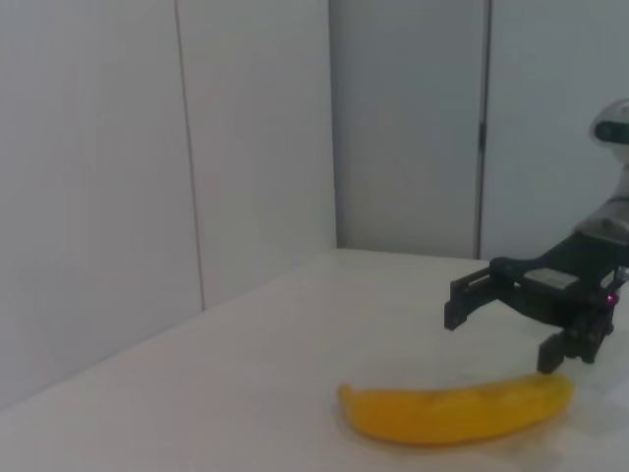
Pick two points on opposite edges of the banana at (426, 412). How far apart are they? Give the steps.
Actual size ≈ 17.1 cm
Opposite edges: (346, 417), (567, 405)
Size in the image = √((567 - 346)² + (417 - 405)²) = 221 px
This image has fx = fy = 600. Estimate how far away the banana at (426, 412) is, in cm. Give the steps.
Depth = focal length × actual size / size in the image = 600 × 17.1 / 221 = 46.4 cm
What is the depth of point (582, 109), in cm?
85.7
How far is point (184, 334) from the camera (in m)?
0.683
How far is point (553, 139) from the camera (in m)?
0.882
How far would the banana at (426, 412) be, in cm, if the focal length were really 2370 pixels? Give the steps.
Depth = focal length × actual size / size in the image = 2370 × 17.1 / 221 = 183.4 cm
